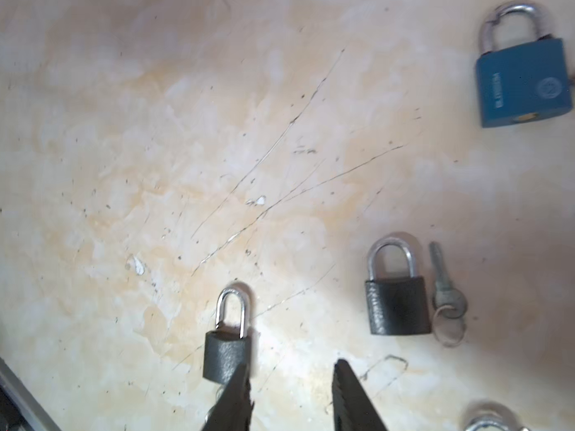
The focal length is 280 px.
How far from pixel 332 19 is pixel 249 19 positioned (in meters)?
0.067

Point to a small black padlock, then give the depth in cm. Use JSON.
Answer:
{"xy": [228, 353], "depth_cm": 18.2}

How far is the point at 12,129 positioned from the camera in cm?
30.9

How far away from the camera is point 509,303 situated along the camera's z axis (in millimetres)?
144

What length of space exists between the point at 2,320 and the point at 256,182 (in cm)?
30.6

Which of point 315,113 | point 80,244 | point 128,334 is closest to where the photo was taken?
point 315,113

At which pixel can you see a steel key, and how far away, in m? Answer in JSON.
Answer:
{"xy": [445, 289], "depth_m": 0.154}

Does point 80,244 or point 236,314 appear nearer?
point 236,314

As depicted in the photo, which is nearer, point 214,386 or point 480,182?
point 480,182

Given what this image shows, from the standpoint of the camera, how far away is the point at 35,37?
0.311 meters

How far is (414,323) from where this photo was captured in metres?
0.147

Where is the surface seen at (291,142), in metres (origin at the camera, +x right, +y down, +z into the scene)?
(0.003, -0.048, 0.195)

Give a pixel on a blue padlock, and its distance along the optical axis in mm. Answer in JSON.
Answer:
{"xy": [523, 82], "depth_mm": 141}

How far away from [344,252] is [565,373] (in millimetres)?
120

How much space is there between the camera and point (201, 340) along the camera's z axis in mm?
203

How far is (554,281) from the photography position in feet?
0.456

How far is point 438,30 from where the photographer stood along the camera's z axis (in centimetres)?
17.1

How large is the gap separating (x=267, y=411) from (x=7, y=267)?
305mm

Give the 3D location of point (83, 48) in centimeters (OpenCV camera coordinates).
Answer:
(-20.2, -15.5, 28.2)

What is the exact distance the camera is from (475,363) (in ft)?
0.480
